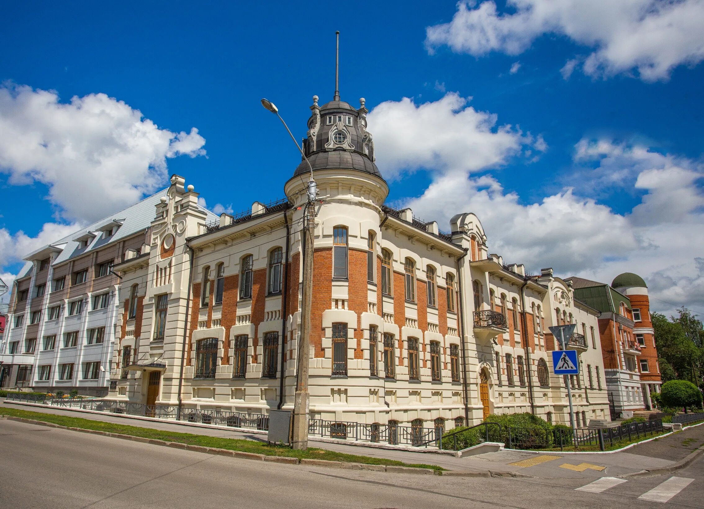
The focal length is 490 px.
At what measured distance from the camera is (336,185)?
22078 millimetres

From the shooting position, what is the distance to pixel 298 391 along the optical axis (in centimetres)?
1415

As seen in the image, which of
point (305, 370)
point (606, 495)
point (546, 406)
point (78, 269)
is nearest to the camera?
point (606, 495)

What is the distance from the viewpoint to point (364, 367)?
20172 millimetres

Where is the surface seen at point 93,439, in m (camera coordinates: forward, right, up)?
(15.65, -8.27, -5.92)

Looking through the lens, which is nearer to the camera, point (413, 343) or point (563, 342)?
point (563, 342)

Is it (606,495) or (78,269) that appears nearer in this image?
(606,495)

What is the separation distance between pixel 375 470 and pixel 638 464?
844cm

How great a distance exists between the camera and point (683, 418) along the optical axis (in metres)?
34.0

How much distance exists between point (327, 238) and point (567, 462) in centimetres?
1242

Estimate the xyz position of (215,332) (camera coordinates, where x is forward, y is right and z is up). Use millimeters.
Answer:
(25609, -7169, -4077)

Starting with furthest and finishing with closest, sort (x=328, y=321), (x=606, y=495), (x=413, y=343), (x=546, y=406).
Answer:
(x=546, y=406) > (x=413, y=343) > (x=328, y=321) > (x=606, y=495)

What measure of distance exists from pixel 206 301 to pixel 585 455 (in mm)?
19786

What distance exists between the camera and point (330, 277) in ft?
68.6

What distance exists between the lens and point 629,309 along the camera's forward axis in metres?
58.4

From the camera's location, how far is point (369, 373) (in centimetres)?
2038

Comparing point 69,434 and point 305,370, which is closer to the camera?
point 305,370

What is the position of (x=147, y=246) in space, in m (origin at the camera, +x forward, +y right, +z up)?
(32.31, -13.50, 0.52)

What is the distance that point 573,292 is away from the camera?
148ft

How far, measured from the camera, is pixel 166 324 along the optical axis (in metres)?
27.7

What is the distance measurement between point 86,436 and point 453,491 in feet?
41.6

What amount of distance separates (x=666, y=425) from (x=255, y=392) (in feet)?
75.6

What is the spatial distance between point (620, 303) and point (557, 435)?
4433cm
